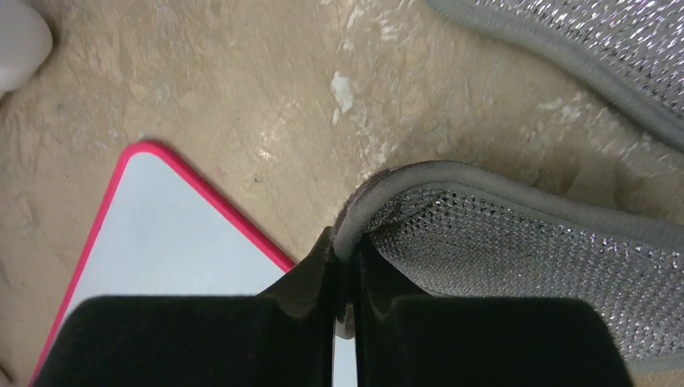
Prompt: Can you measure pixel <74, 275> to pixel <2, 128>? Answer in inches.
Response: 4.4 inches

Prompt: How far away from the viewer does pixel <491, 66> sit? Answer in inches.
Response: 5.0 inches

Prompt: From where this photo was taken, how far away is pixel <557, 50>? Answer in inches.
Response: 4.4 inches

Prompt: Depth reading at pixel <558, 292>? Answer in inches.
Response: 5.2 inches

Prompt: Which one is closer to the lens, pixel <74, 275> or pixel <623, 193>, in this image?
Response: Pixel <623, 193>

